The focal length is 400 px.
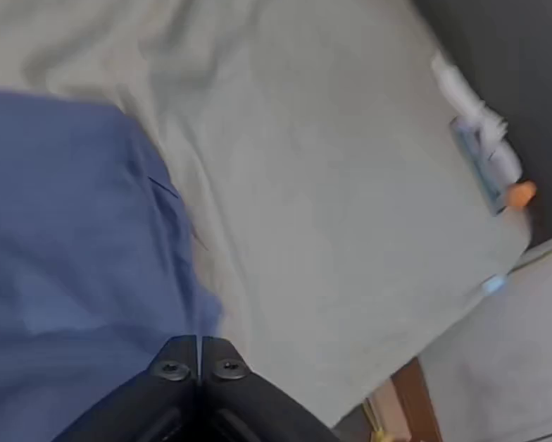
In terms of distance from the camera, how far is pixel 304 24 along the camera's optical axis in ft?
1.376

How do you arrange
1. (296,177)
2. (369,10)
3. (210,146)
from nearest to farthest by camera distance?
1. (210,146)
2. (296,177)
3. (369,10)

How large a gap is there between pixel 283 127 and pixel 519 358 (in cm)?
74.1

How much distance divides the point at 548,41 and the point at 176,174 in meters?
0.749

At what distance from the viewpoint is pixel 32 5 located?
18.6 centimetres

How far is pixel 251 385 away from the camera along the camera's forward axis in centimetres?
8.6

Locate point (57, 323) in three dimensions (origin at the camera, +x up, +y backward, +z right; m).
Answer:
(-0.050, -0.162, -0.097)

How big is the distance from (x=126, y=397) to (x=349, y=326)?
0.716 ft

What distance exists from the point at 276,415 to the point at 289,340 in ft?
0.540

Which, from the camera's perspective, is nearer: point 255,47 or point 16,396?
point 16,396

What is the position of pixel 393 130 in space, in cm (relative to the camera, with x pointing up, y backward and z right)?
(10.3, -46.1, 14.3)

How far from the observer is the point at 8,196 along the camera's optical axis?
0.516ft

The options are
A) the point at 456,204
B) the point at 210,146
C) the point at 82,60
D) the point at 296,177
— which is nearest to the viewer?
the point at 82,60

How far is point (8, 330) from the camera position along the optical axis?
0.483 ft

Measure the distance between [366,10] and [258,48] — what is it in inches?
15.14

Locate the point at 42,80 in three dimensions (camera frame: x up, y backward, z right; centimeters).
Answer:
(7.3, -17.8, -12.3)

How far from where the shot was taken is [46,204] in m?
0.166

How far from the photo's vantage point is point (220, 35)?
300 millimetres

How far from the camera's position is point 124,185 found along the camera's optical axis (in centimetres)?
18.9

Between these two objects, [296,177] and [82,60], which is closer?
[82,60]

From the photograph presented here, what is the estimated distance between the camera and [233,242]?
23.2cm

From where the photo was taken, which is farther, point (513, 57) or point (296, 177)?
point (513, 57)

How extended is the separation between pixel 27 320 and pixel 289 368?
0.478 feet
